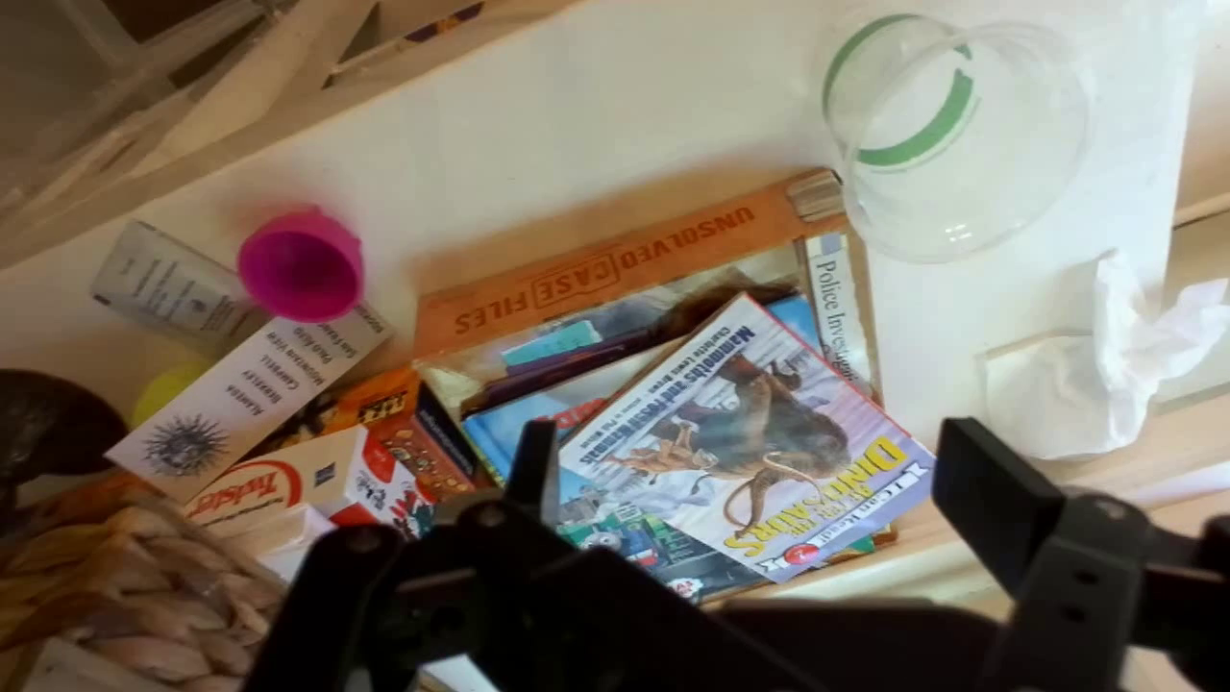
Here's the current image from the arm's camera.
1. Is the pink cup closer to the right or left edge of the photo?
left
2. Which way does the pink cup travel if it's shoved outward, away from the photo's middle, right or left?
left
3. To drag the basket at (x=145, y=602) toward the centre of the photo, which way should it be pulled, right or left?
right
